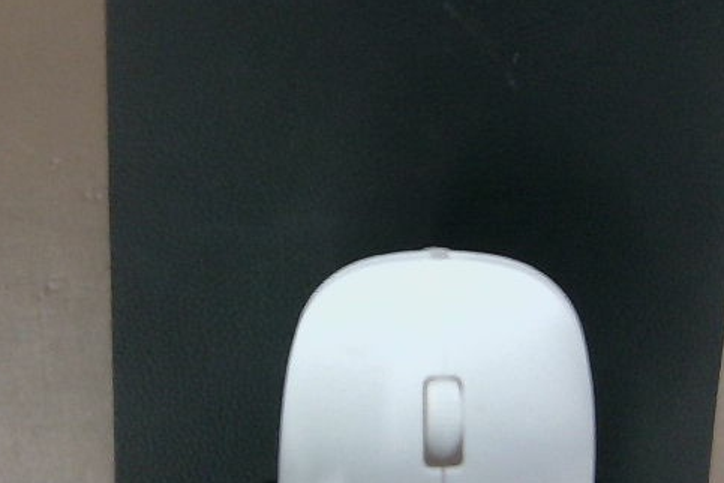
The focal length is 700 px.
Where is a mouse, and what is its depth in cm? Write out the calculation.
Pixel: (435, 462)
Edges: (281, 433), (594, 433)
Size in the image = 594 - 281 = 313 px
Actual size: about 5.8 cm
Distance = focal length * actual size / size in the image = 700 * 5.8 / 313 = 13.0 cm
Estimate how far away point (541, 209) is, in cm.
18.1
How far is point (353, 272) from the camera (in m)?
0.127
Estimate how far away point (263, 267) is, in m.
0.181
